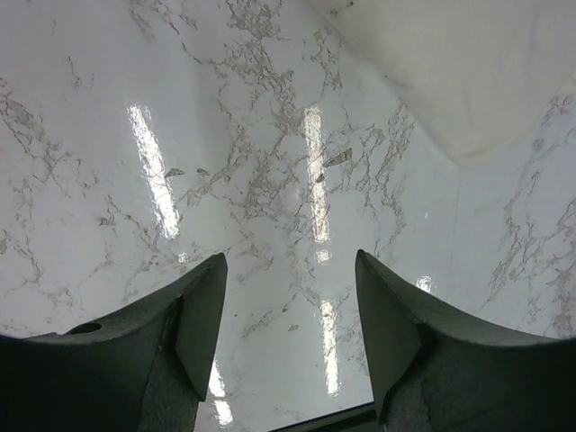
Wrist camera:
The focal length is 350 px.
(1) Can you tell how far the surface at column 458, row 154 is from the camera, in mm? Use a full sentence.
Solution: Seen from the camera, the surface at column 458, row 154 lies at a depth of 305 mm.
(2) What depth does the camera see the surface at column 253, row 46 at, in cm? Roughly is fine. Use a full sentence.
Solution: The surface at column 253, row 46 has a depth from the camera of 24 cm.
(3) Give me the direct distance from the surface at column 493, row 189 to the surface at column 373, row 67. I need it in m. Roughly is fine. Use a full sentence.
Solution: The distance separating the surface at column 493, row 189 and the surface at column 373, row 67 is roughly 0.17 m.
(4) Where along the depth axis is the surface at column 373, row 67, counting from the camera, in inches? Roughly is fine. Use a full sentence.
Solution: Looking through the camera, the surface at column 373, row 67 is about 10 in away.
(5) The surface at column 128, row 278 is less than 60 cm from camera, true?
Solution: yes
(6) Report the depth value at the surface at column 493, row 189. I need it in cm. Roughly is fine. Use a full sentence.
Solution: The depth of the surface at column 493, row 189 is 33 cm.
